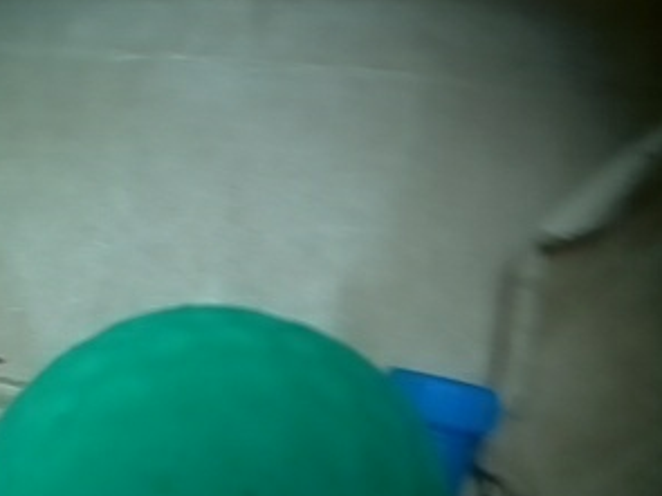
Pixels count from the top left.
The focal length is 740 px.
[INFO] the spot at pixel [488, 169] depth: 0.133 metres
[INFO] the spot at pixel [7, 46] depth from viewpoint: 0.127 metres
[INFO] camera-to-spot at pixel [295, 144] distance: 0.131 metres
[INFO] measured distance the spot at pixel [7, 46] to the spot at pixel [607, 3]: 0.102 metres
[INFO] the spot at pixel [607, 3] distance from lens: 0.136 metres
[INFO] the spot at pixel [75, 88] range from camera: 0.127 metres
